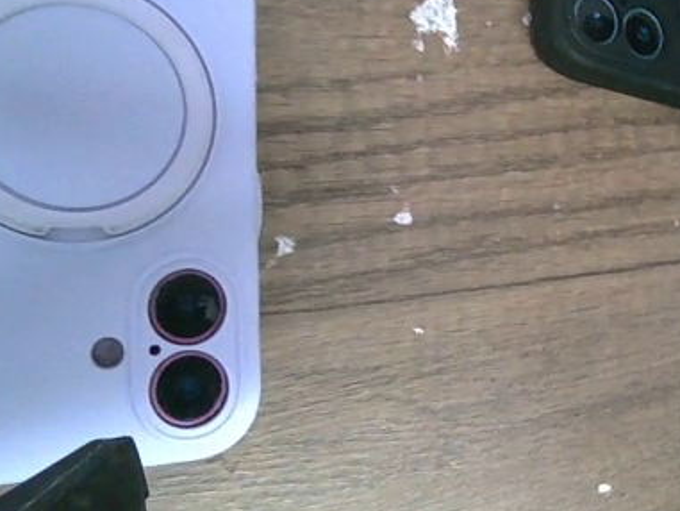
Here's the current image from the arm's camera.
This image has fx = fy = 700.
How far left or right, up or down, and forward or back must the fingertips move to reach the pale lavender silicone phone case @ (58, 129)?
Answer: 0.076 metres left, 0.028 metres up and 0.067 metres forward to get there.
